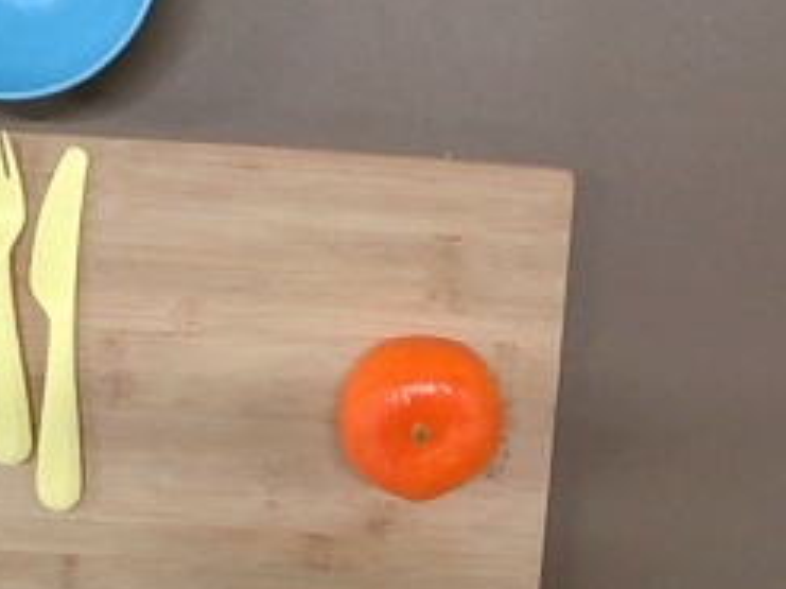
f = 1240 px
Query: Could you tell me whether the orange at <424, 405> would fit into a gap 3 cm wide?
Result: No
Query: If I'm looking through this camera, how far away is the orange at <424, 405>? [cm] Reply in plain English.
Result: From the lens, the orange at <424, 405> is about 53.5 cm away.
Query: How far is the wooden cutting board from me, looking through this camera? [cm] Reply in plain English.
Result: The wooden cutting board sits 58.3 cm from the camera.
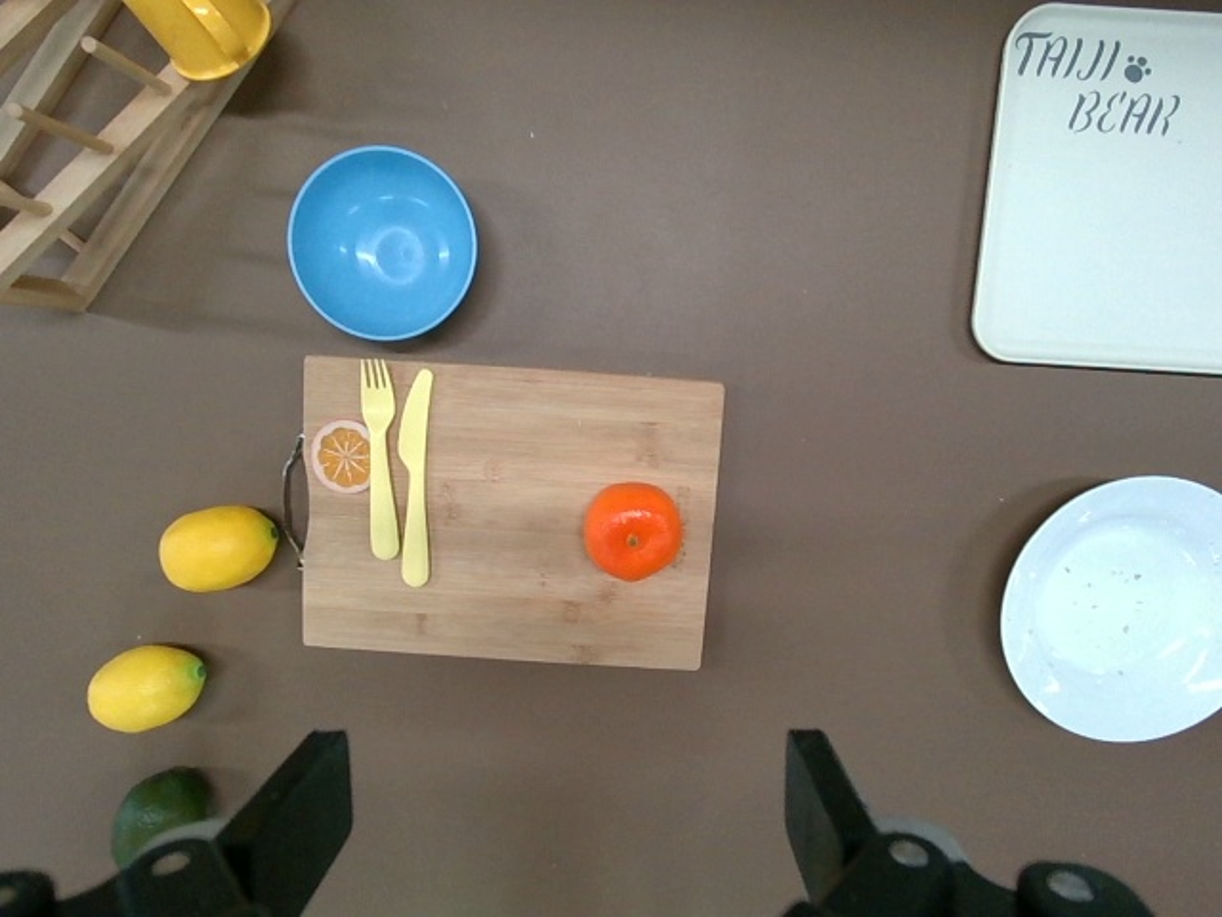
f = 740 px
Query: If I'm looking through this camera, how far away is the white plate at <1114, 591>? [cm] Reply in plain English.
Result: From the lens, the white plate at <1114, 591> is about 61.7 cm away.
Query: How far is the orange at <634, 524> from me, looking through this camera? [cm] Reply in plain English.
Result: The orange at <634, 524> sits 53.5 cm from the camera.
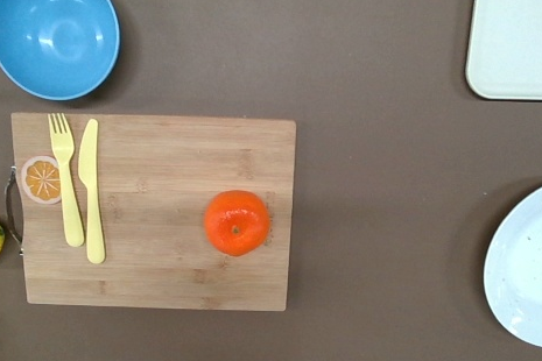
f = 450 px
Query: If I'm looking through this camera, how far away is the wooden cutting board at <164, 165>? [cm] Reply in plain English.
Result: From the lens, the wooden cutting board at <164, 165> is about 53.0 cm away.
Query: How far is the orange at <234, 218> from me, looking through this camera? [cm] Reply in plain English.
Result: The orange at <234, 218> sits 48.6 cm from the camera.
